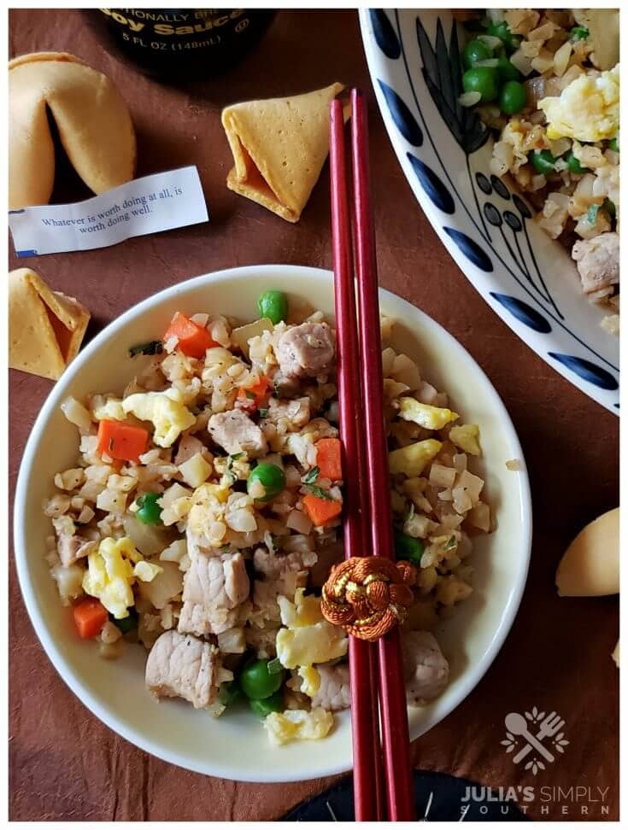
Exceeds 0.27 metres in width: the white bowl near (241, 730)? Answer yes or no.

No.

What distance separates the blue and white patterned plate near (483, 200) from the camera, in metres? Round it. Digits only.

0.32

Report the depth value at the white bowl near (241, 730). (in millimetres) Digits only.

338

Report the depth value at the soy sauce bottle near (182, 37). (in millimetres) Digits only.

357

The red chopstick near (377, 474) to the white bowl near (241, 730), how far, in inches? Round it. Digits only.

3

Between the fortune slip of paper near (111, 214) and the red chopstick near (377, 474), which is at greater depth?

fortune slip of paper

